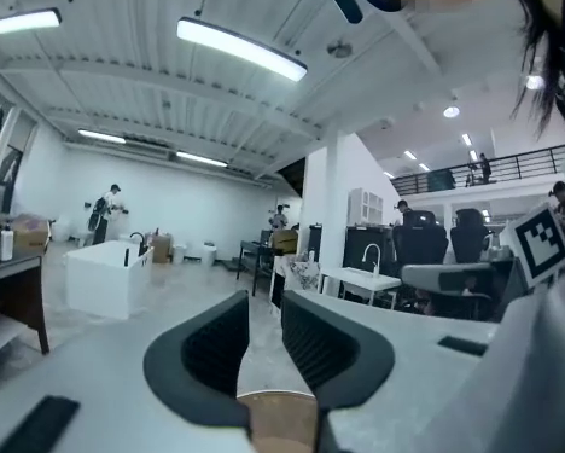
**Question:** For the point at (121, 115) and the point at (275, 192), whose distance to the camera is larger?
**Answer:** The point at (275, 192).

**Question:** For the point at (181, 176) and the point at (362, 87), whose distance to the camera is larger?
**Answer:** The point at (181, 176).

**Question:** For the point at (149, 233) and the point at (263, 303), whose distance to the camera is larger?
**Answer:** The point at (149, 233).

**Question:** Can you tell how far the point at (263, 326) is from the camera? No need to be exact. Spell it out.
**Answer:** Two hundred centimetres.

**Question:** Could you tell me how far apart the point at (275, 192) and the point at (149, 233) really are? No need to be exact. Spell it out.
**Answer:** Three hundred sixty-six centimetres.

